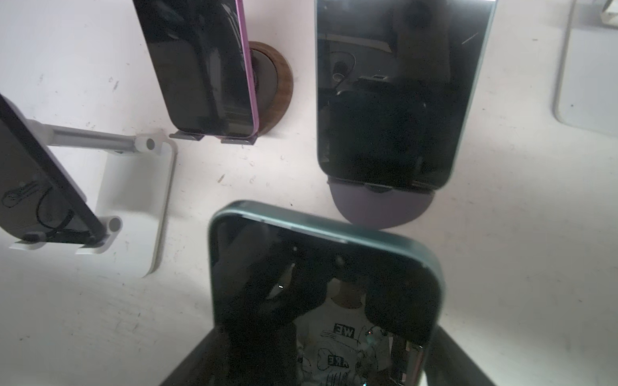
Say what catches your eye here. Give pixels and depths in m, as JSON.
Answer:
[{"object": "white stand", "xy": [133, 206], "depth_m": 0.244}, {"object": "purple-based stand", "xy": [382, 206], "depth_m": 0.205}, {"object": "pink-edged phone", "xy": [200, 46], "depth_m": 0.178}]

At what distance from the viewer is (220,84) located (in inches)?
7.44

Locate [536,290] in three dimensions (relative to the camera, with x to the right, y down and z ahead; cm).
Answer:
(15.4, 6.2, 17.2)

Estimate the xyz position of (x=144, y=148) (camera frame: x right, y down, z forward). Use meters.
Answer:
(-0.138, -0.036, 0.235)

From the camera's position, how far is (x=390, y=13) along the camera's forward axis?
0.348ft

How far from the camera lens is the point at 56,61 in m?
0.312

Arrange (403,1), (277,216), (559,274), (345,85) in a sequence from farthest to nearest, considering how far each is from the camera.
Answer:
(559,274)
(345,85)
(403,1)
(277,216)

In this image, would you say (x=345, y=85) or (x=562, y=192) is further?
(x=562, y=192)

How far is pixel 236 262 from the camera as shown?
85 millimetres

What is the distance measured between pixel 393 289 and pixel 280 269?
3.2cm

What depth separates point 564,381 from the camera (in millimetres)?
160

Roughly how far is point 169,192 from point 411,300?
23.4cm

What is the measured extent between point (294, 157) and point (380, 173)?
0.337 ft

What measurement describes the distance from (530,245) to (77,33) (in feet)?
1.580

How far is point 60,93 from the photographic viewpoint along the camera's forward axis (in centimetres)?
30.0

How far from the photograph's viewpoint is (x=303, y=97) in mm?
239

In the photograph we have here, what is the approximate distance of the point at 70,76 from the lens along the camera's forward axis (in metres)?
0.303

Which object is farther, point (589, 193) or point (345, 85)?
point (589, 193)
